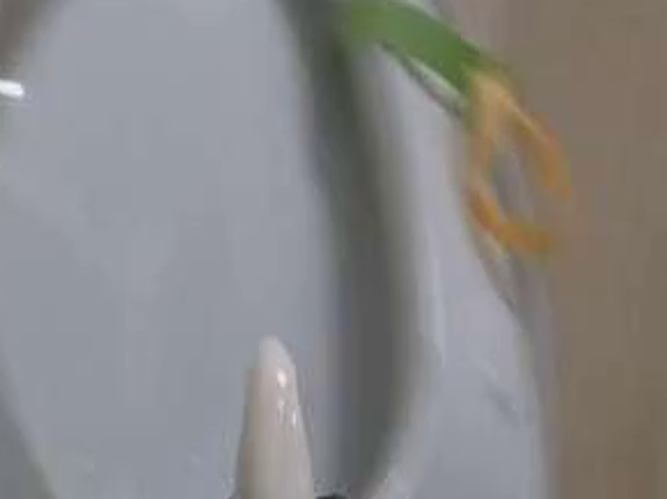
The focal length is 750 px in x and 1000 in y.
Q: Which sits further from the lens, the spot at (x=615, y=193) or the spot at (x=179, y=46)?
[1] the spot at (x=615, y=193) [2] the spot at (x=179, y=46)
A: [1]
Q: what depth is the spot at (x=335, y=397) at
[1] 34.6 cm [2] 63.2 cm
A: [1]
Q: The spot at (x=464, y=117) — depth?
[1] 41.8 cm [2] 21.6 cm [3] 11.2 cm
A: [1]
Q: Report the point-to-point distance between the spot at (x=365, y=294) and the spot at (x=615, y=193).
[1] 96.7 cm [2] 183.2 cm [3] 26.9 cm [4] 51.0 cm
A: [4]
